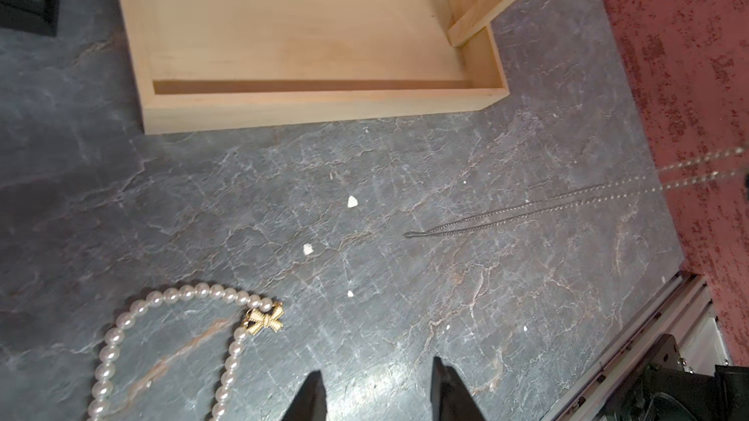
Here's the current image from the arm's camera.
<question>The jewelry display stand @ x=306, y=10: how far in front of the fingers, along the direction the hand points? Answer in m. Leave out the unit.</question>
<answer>0.237</answer>
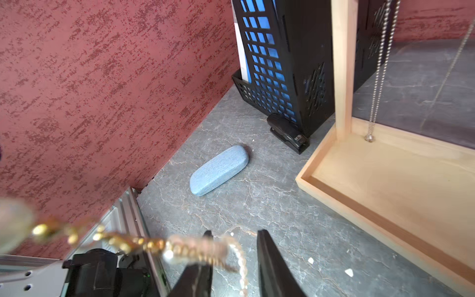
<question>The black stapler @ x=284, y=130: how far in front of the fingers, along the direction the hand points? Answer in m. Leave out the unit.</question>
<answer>0.268</answer>
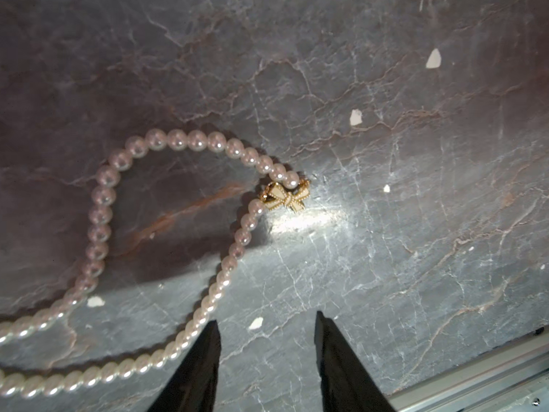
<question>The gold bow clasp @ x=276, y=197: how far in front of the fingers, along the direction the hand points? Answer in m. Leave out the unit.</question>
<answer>0.036</answer>
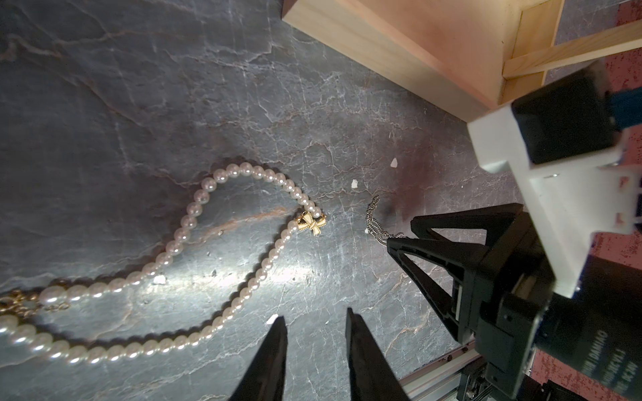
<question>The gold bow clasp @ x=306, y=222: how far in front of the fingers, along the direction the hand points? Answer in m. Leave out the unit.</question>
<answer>0.076</answer>
